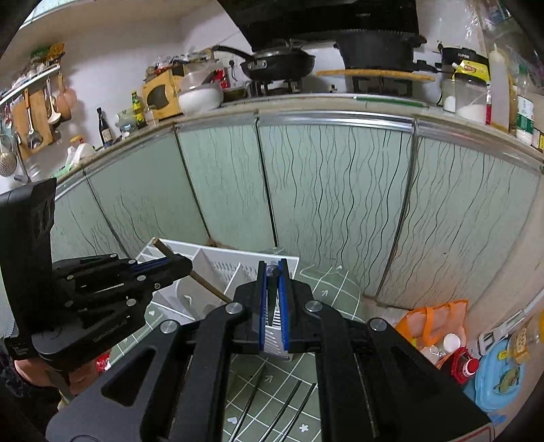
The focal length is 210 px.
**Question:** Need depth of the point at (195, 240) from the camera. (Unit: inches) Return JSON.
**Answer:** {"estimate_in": 48.8}

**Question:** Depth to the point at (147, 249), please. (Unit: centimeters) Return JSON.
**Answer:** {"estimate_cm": 32.1}

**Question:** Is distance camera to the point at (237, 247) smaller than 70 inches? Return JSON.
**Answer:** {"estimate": true}

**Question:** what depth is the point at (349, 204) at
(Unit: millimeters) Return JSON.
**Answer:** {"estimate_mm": 656}

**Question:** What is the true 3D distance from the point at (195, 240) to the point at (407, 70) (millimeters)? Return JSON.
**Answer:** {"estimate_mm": 1395}

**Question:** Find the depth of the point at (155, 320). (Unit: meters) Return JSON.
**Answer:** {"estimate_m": 0.421}

